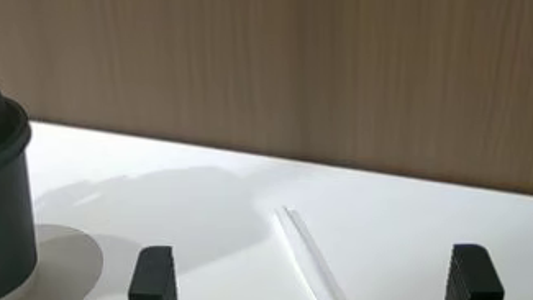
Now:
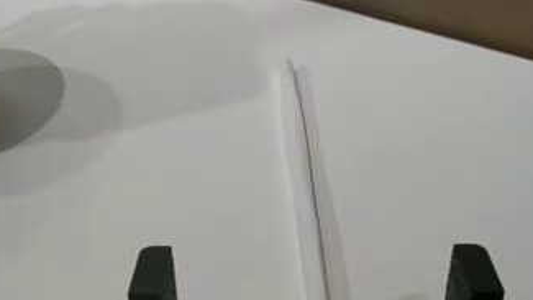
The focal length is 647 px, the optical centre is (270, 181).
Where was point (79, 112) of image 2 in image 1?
[121, 269]
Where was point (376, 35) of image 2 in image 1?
[342, 178]
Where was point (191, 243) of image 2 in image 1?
out of view
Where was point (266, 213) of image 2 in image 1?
out of view
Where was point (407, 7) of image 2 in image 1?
[363, 154]
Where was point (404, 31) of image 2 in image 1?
[363, 173]
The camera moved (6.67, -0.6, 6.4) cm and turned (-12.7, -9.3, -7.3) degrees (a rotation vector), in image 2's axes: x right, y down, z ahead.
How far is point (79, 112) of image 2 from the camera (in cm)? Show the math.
Same point in image 1: (121, 269)
Lens distortion: small
Corrected for the turn = (121, 269) rotated by (12.7, 9.3, 7.3) degrees = (228, 112)
Parallax in x = 228 − 79 = 149 px
Pixels from centre = 228 − 270 = -42 px
Depth = (focal length × move right − pixels from centre × move ahead) / parallax = (647 × 6.67 − (-42) × 6.4) / 149 = (4315.49 − (-268.8)) / 149 = 4584.29 / 149 = 30.8 cm
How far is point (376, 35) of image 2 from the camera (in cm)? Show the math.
Same point in image 1: (342, 178)
Lens distortion: small
Corrected for the turn = (342, 178) rotated by (12.7, 9.3, 7.3) degrees = (464, 46)
Parallax in x = 464 − 376 = 88 px
Pixels from centre = 464 − 270 = 194 px
Depth = (focal length × move right − pixels from centre × move ahead) / parallax = (647 × 6.67 − 194 × 6.4) / 88 = (4315.49 − 1241.6) / 88 = 3073.89 / 88 = 34.9 cm
